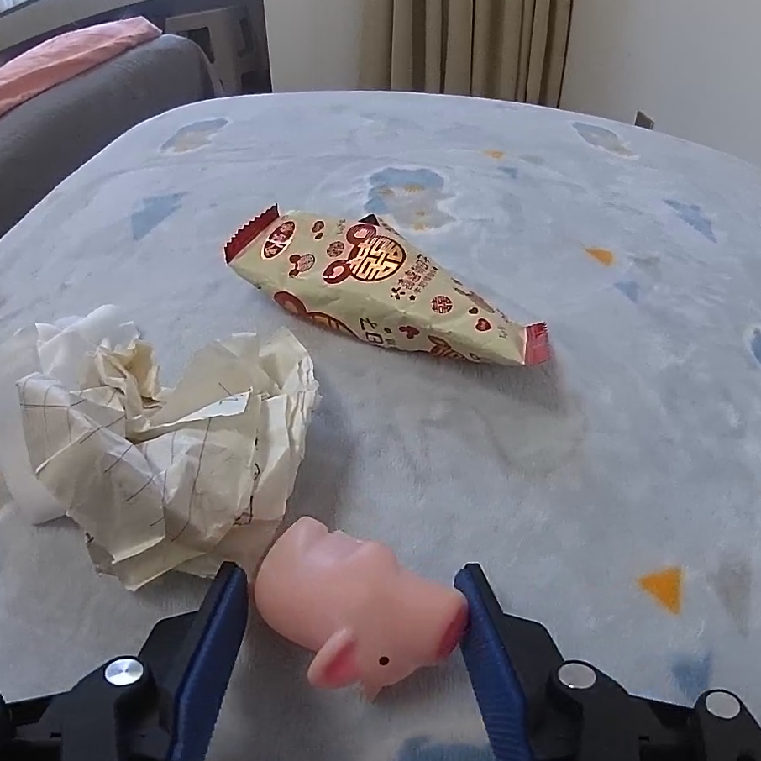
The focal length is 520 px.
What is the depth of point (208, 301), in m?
0.21
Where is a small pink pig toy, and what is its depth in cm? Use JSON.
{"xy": [351, 615], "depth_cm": 10.1}
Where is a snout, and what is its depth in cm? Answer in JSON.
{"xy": [453, 626], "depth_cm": 10.2}
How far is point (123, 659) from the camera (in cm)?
7.7
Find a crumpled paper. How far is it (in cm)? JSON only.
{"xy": [175, 438], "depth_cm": 11.3}
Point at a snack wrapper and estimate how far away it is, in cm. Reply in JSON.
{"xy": [385, 287], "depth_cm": 16.9}
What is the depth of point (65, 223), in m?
0.27
